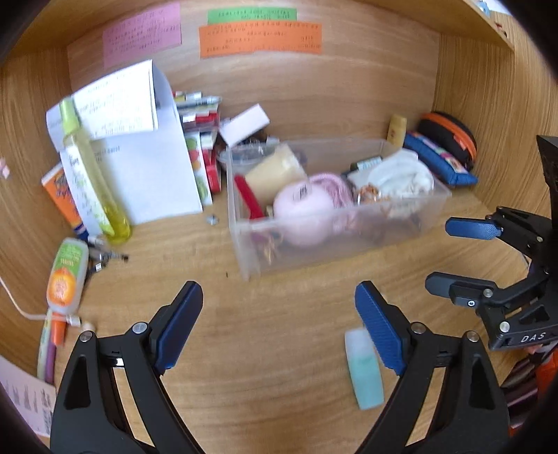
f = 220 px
Out of the point at 259,235 and the point at 427,132, the one further from the camera is the point at 427,132.
The distance between the lens and the point at 332,320 is 0.172 m.
The depth of the point at 168,345 is 0.066 m.
The estimated depth of the point at 337,94 from the camera is 0.332 m.
The point at 96,191 sits 0.188 m from the camera.
The picture puts the point at 392,322 at a depth of 0.070 m.
